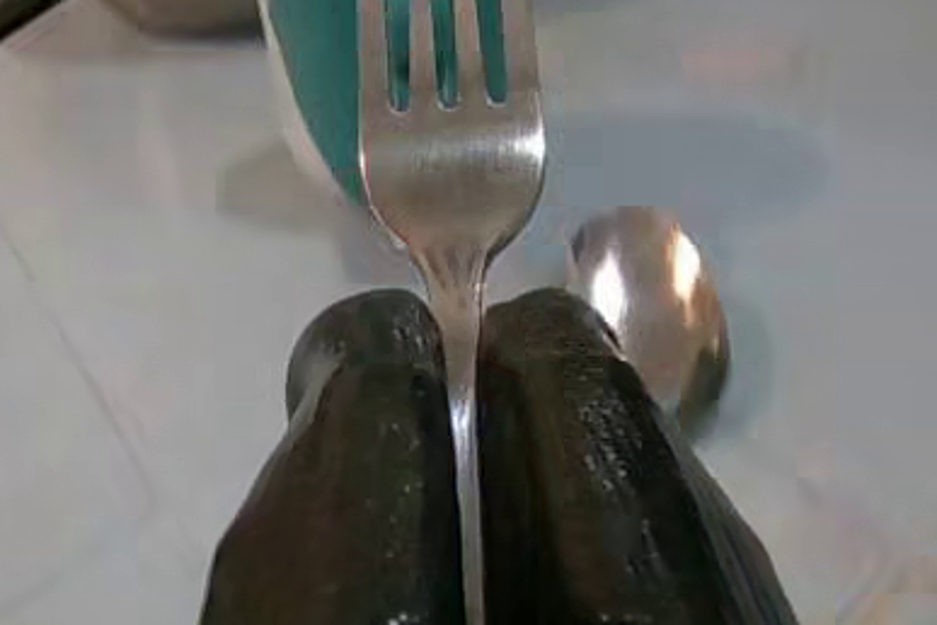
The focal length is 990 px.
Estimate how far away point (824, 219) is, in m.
0.273
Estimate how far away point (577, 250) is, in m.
0.233
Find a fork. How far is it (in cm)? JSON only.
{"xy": [444, 105], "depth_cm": 12.4}
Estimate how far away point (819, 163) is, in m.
0.300
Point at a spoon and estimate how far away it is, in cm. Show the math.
Position in the image: (647, 301)
Opposite edges: (591, 216), (726, 382)
Size in the image = √((726 - 591)² + (382 - 216)²) = 214 px
Real size ≈ 5.1 cm
Distance = focal length × real size / size in the image = 990 × 5.1 / 214 = 23.6 cm
